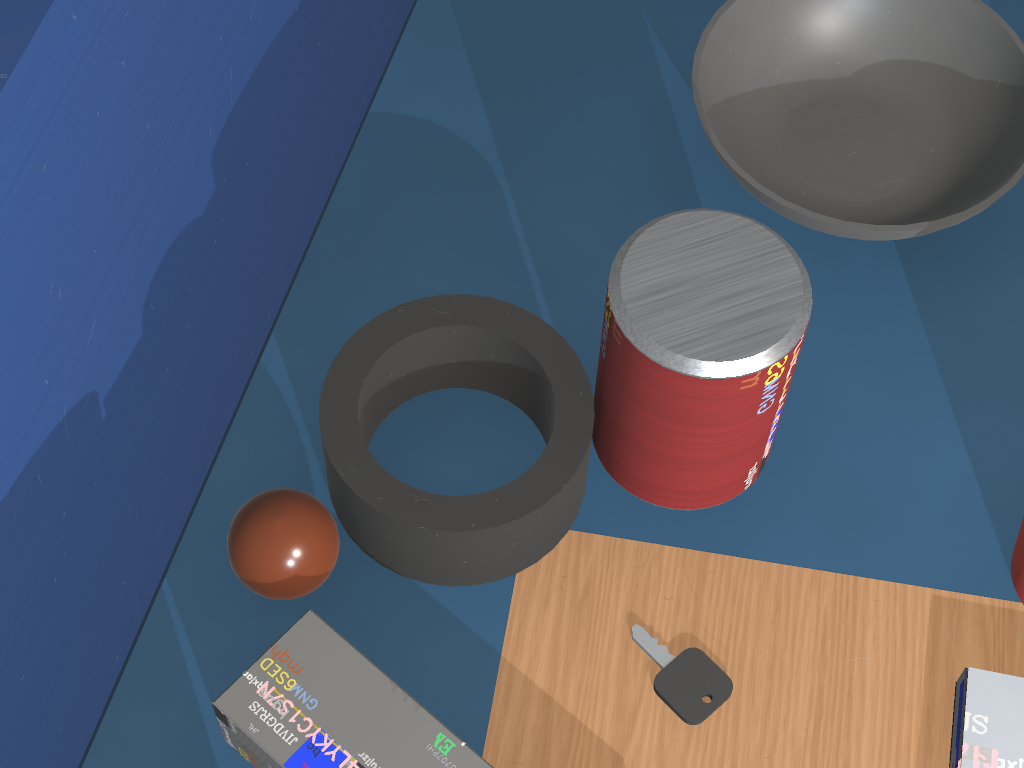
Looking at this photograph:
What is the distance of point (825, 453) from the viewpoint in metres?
0.733

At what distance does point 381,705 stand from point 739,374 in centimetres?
17.2

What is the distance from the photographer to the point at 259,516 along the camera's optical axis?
66.6 centimetres

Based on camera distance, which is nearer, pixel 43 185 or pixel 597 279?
pixel 43 185

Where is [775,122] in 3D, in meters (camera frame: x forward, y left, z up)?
(0.818, -0.121, 0.120)

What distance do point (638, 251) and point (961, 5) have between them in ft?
0.843

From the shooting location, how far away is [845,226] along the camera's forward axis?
2.420 feet

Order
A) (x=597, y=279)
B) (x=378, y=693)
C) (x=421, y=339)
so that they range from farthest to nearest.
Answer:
(x=597, y=279), (x=421, y=339), (x=378, y=693)

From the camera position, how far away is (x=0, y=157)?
617 millimetres

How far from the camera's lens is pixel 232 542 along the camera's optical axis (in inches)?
26.41

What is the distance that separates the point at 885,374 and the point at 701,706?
0.173 m

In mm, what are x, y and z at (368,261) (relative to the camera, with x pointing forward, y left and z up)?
(778, 63, 53)

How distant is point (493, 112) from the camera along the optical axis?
82.3cm

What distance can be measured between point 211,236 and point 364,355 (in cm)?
19.9

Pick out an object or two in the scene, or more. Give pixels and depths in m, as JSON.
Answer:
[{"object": "can", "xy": [697, 356], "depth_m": 0.626}]

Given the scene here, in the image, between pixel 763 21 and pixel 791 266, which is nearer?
pixel 791 266

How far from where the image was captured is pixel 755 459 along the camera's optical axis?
698mm

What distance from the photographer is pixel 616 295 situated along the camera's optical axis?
641 mm
